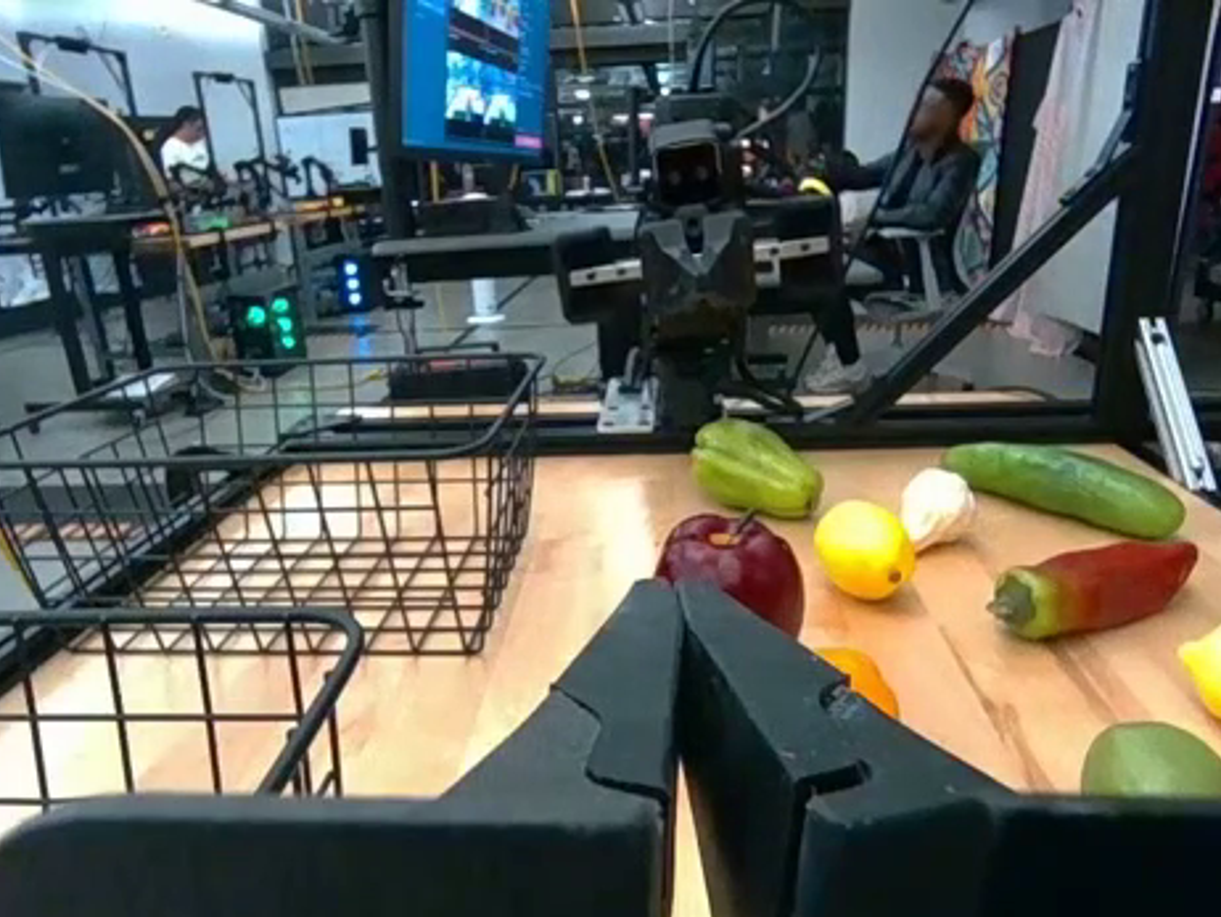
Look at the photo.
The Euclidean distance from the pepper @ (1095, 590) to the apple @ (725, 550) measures two hundred six millimetres.
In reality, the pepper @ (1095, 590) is forty millimetres wide.
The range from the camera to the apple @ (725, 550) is three hundred eighty-four millimetres.
